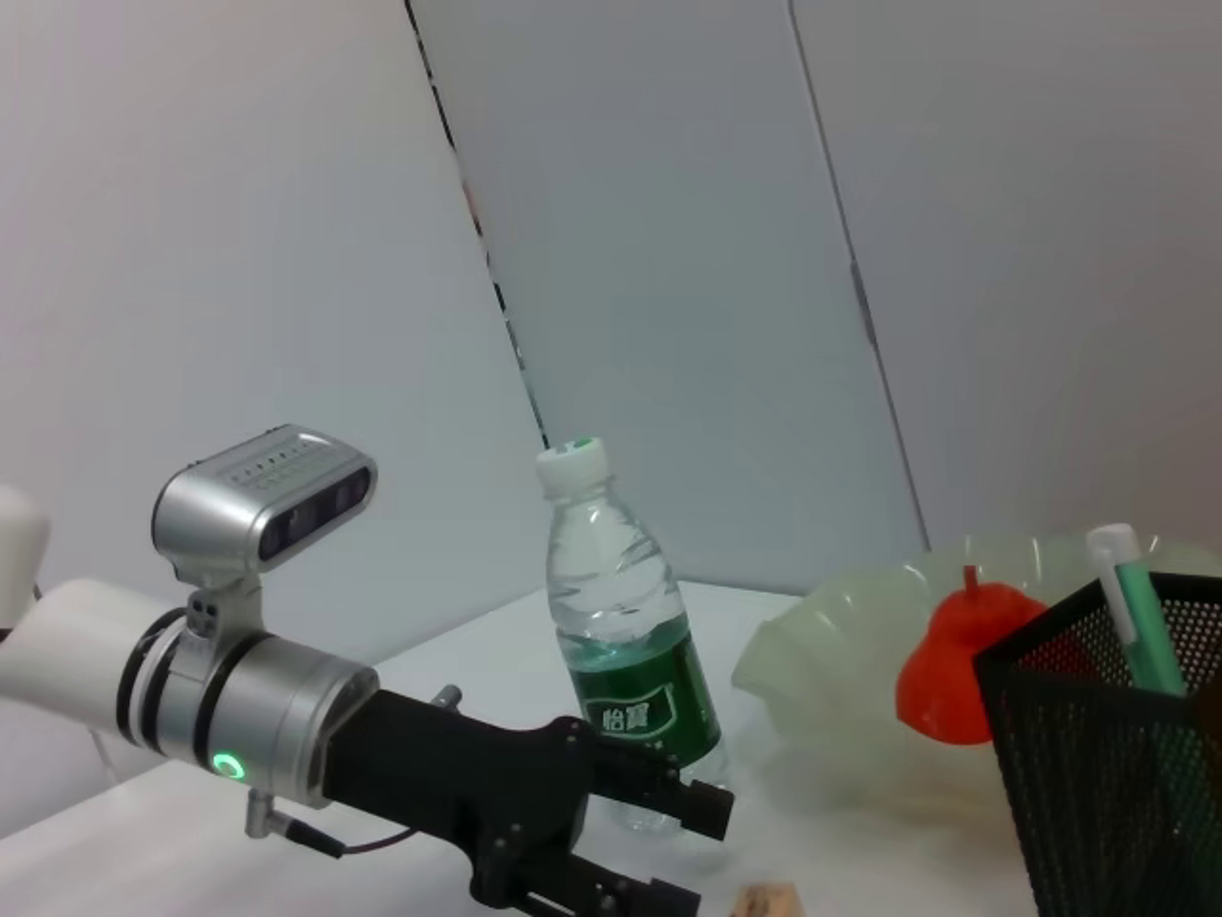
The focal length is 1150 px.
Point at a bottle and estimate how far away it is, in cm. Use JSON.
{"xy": [613, 591], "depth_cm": 51.0}
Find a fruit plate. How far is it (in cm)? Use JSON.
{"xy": [825, 663], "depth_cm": 58.0}
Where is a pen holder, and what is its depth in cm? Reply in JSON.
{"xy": [1110, 763], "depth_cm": 31.5}
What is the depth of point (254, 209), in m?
0.88
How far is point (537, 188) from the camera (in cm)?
88.3
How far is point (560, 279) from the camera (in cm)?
90.0
